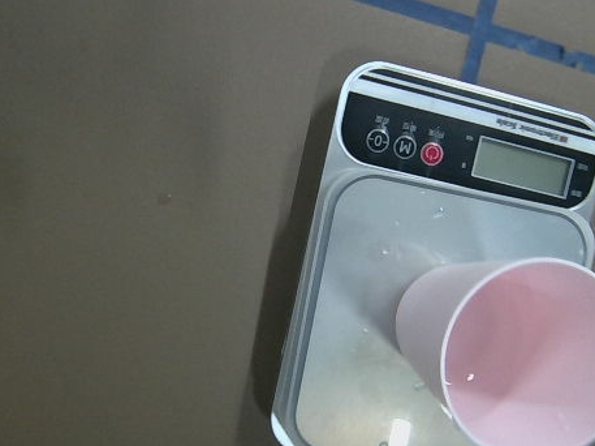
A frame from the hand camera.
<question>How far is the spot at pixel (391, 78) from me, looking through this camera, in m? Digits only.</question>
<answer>0.317</answer>
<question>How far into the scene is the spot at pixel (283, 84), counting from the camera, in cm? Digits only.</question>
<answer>32.6</answer>
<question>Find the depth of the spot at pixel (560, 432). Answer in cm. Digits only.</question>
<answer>25.9</answer>
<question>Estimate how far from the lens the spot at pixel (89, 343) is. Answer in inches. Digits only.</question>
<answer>12.4</answer>
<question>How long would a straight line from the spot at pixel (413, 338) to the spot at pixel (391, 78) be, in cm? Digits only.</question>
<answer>13.3</answer>
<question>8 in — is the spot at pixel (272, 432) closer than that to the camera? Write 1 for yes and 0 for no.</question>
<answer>0</answer>
